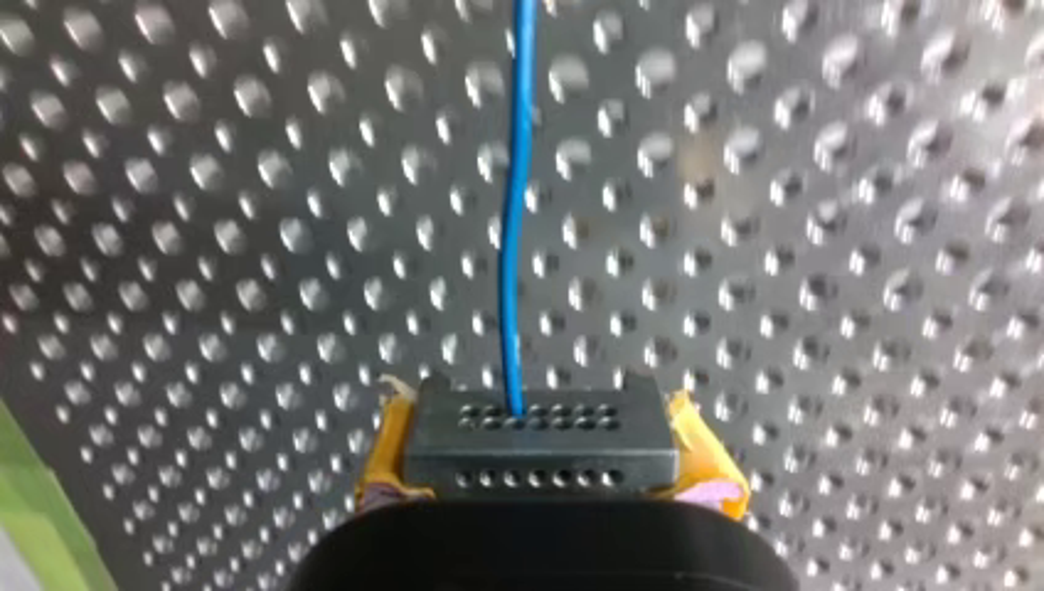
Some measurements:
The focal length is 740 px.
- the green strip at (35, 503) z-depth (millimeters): 301
